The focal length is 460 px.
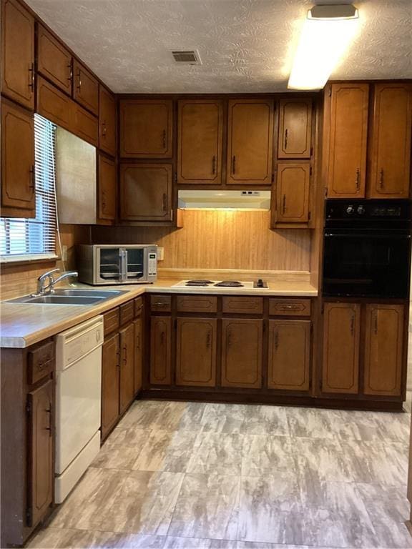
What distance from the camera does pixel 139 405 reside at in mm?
3645

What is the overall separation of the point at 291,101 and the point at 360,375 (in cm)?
227

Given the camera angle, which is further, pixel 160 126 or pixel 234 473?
pixel 160 126

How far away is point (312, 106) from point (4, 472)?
11.0 ft

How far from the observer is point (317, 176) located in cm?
373

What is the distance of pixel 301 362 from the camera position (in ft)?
11.9

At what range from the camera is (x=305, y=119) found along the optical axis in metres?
3.78

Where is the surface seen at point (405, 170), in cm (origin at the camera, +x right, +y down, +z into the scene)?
(149, -78, 345)

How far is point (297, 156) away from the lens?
3803 mm

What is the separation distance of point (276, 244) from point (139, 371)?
1674mm

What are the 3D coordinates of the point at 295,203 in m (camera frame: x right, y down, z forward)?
(0.74, -0.59, 3.83)

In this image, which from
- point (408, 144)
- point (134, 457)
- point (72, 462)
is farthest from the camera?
point (408, 144)

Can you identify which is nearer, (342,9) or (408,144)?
(342,9)

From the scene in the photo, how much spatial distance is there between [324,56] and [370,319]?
189cm

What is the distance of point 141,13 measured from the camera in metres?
2.46

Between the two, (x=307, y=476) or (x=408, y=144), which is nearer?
(x=307, y=476)

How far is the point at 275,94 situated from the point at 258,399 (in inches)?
98.5

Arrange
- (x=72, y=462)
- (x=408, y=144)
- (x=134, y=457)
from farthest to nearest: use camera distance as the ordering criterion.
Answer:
(x=408, y=144), (x=134, y=457), (x=72, y=462)

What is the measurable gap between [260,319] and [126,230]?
1.55 metres

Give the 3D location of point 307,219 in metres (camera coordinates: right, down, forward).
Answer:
(0.85, -0.45, 3.83)

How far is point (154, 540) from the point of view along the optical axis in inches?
79.1

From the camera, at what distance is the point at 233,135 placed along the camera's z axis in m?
3.84

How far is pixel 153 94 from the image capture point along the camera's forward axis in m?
3.85
